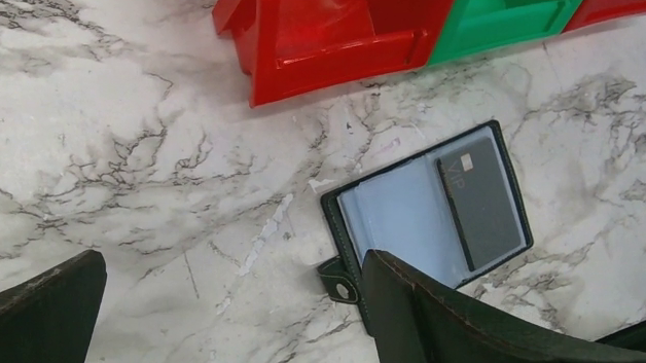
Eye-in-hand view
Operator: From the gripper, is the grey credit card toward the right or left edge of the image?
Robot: right
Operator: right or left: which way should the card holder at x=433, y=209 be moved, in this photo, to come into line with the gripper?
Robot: left
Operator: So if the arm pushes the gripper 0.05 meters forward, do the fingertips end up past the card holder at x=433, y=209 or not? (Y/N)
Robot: N
